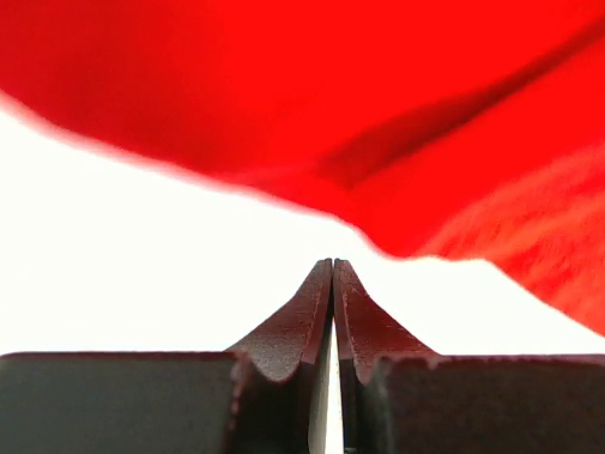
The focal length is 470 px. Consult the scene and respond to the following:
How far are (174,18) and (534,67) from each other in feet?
0.303

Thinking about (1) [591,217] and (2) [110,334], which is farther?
(2) [110,334]

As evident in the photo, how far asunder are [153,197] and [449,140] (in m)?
0.097

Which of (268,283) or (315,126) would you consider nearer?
(315,126)

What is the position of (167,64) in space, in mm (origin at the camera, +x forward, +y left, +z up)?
(126, 36, 43)

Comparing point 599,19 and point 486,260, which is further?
point 486,260

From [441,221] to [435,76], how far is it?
4.8cm

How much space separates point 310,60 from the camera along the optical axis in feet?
0.394

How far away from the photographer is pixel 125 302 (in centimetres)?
20.8

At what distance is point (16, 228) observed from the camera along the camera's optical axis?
7.07 inches

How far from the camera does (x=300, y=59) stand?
120 millimetres

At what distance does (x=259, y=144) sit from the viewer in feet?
0.460

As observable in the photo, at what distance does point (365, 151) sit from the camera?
0.461ft

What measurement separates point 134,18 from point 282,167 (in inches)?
2.20

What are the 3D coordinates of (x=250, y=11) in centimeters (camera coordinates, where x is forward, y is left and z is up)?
(11.3, 1.2, 5.2)

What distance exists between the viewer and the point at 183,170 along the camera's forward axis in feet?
0.493

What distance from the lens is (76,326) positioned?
0.742ft

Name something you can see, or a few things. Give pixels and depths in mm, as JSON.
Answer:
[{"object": "red cloth", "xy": [429, 65], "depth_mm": 117}]
